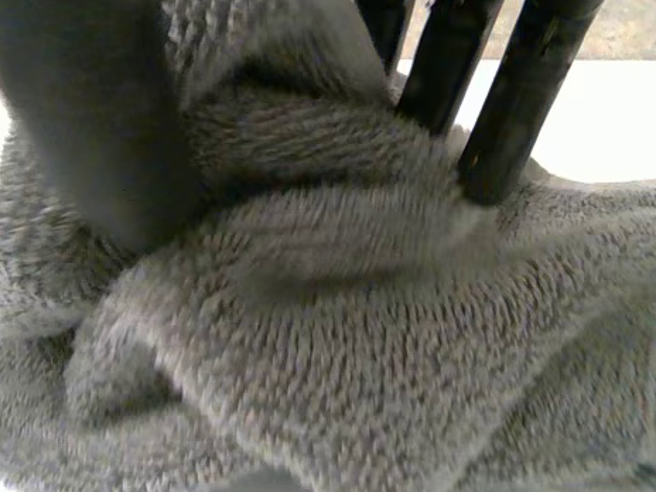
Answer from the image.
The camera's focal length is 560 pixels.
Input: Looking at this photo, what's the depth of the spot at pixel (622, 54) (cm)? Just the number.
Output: 57.4
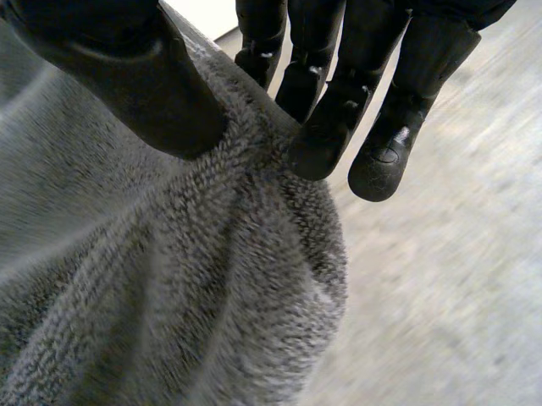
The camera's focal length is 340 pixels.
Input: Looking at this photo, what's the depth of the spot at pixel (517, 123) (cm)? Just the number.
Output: 67.0
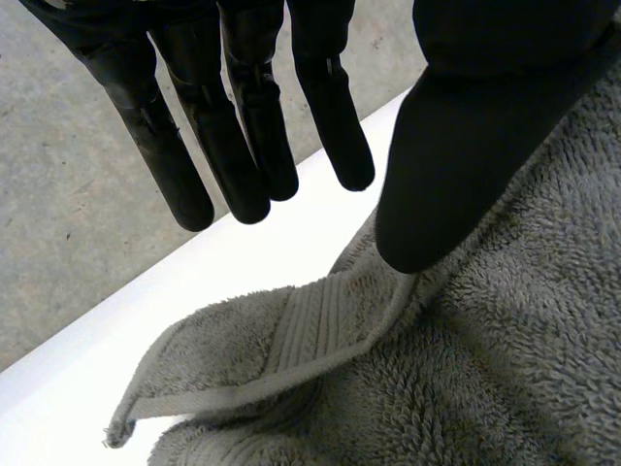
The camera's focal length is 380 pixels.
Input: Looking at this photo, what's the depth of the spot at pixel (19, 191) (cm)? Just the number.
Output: 48.0
